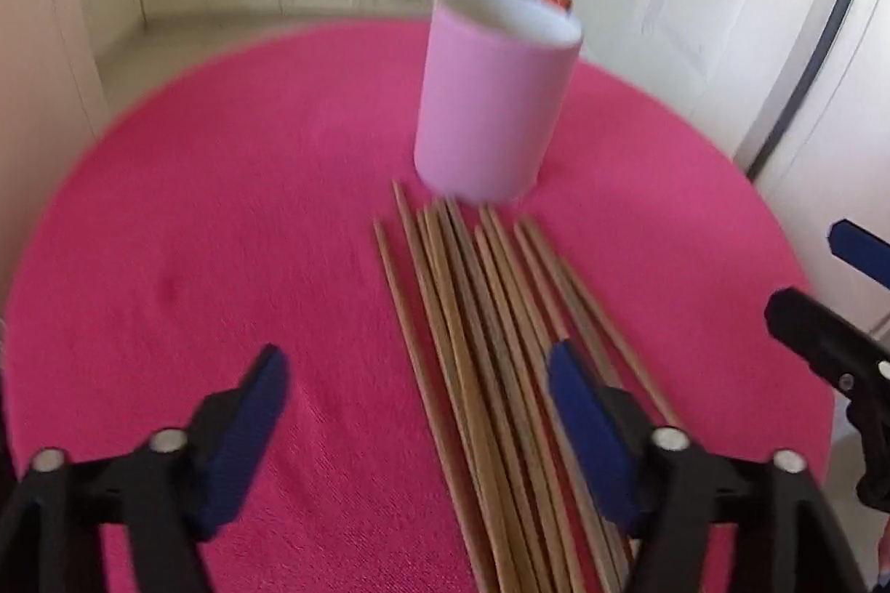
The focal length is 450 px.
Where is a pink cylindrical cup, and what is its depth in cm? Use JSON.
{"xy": [504, 51], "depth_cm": 19.4}
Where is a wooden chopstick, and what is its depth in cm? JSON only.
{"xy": [455, 478], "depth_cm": 15.9}
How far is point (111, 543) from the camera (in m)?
0.116
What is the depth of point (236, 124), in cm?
29.5
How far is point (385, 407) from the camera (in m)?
0.179
